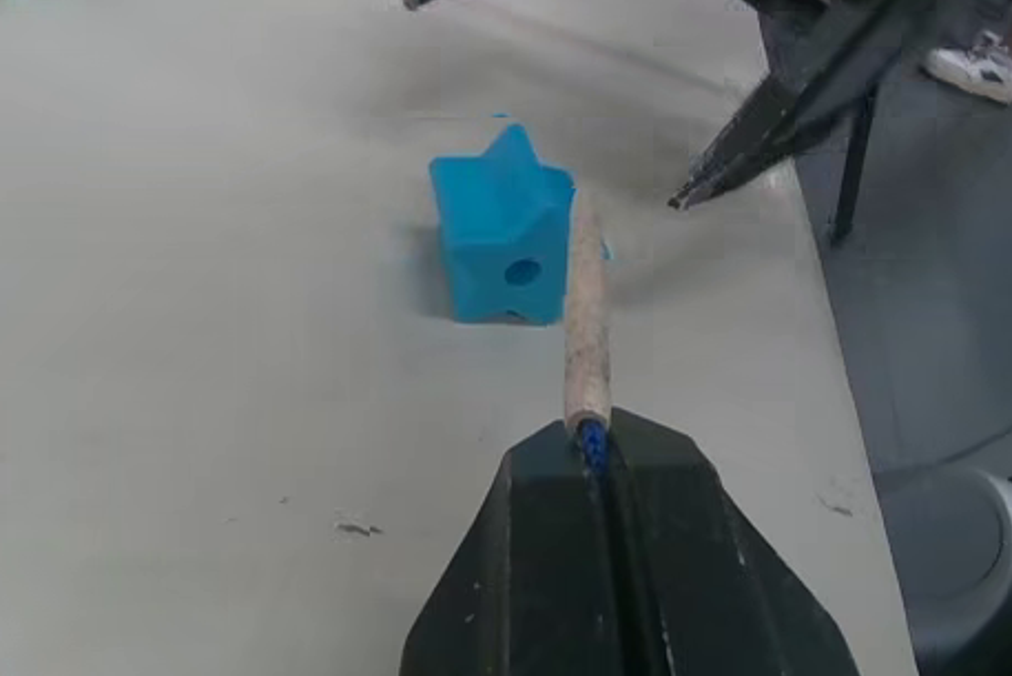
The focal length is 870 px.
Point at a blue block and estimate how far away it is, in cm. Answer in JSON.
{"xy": [503, 205], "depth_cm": 17.1}
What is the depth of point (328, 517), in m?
0.14
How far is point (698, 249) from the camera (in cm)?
22.5
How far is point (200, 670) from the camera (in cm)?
12.4
